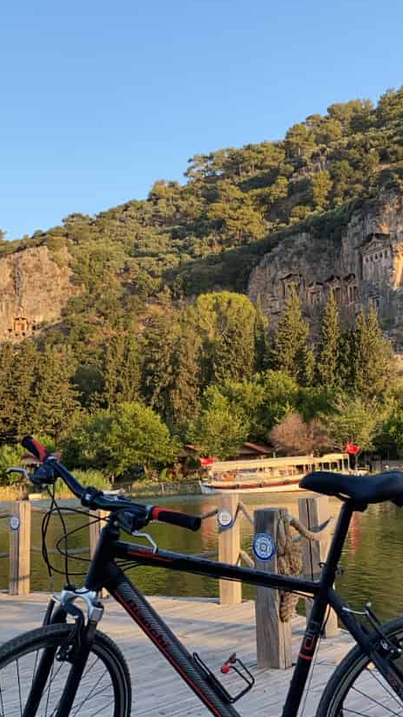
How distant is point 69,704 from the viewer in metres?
2.51

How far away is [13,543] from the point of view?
912 cm

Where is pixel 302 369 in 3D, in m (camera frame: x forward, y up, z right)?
(56.12, -0.68, 6.20)

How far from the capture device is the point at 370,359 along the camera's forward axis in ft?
175

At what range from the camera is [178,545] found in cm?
1925

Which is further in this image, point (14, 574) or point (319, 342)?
point (319, 342)

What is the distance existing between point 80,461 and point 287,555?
43.2 m

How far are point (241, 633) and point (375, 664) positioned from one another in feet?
14.7

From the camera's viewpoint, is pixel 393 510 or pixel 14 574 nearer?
pixel 14 574

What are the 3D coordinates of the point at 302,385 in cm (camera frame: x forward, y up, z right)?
(5531, -163, 617)

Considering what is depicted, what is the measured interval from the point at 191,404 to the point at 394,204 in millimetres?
26924

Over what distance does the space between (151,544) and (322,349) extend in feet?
177

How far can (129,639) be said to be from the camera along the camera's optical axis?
261 inches

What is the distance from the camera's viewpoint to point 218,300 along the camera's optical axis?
71.9 m

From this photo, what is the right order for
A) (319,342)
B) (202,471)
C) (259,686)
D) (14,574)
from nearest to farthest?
(259,686) → (14,574) → (202,471) → (319,342)

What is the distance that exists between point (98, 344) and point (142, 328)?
18.7 feet

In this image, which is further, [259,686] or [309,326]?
[309,326]

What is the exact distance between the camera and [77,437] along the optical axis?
4883 cm

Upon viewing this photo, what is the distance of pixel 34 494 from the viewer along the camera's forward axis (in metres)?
40.1

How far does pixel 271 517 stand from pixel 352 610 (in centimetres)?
287

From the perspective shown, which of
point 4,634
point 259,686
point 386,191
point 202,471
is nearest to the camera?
point 259,686

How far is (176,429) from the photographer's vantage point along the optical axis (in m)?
52.4

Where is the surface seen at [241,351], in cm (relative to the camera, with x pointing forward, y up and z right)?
(5745, 40, 254)
